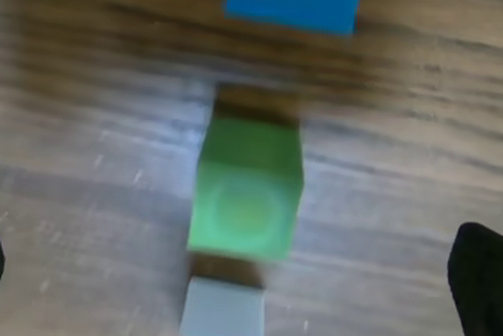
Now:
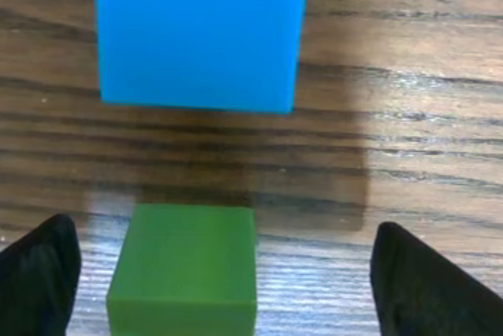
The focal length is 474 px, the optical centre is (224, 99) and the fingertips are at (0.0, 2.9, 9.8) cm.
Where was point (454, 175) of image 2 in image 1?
[457, 120]
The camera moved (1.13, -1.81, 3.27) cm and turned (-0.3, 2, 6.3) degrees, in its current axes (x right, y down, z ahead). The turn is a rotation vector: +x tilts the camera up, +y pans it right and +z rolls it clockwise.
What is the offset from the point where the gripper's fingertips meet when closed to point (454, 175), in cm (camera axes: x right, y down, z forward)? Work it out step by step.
Match in image 1: (457, 120)
Lens distortion: small
Corrected for the turn = (457, 120) rotated by (0.3, -2, -6.3) degrees = (438, 93)
Parallax in y = 93 - 175 = -82 px
Pixels from centre = 93 - 99 = -6 px
Depth = (focal length * move down - pixels from centre * move ahead) / parallax = (474 * (-1.81) - (-6) * 3.27) / (-82) = (-857.94 - (-19.62)) / (-82) = -838.32 / (-82) = 10.2 cm
Right of the camera = (x - centre x) * depth / focal length = (454 - 224) * 10.2 / 474 = 4.9 cm
Down from the camera = (y - centre y) * depth / focal length = (175 - 99) * 10.2 / 474 = 1.6 cm
Offset = (right, down, depth) - fingertips = (4.9, 1.6, 10.2) - (0.0, 2.9, 9.8) = (4.9, -1.3, 0.4) cm
Between the fingers? maybe
